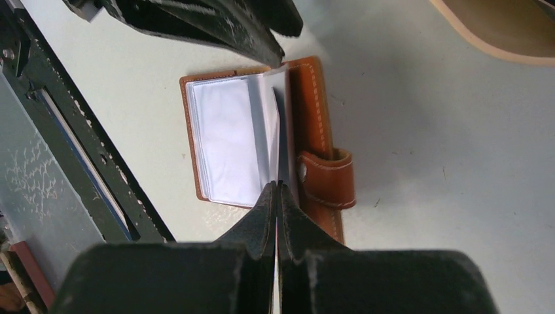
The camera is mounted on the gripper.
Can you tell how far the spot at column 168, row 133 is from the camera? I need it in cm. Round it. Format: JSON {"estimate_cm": 26}
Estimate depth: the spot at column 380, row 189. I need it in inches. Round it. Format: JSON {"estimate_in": 7}
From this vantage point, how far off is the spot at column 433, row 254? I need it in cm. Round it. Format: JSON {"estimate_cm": 3}
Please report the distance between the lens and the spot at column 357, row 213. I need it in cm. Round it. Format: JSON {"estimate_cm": 18}
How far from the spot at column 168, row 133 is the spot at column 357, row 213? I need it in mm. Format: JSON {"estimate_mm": 179}
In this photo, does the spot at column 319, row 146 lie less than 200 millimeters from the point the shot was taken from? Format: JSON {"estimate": true}
